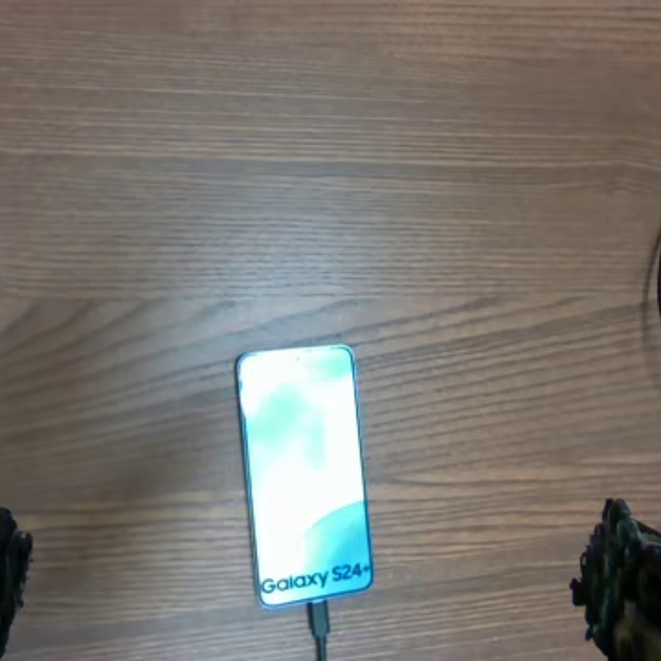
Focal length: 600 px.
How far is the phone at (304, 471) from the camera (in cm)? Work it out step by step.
Physical span ≈ 15.6 cm
Endpoints: (294, 350), (316, 599)
Span in pixels = √((316 − 294)² + (599 − 350)²) = 250 px
Distance = focal length × physical span ÷ span in pixels = 600 × 15.6 ÷ 250 = 37.4 cm
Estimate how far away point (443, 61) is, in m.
0.427
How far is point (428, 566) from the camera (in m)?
0.401
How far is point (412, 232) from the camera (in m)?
0.413
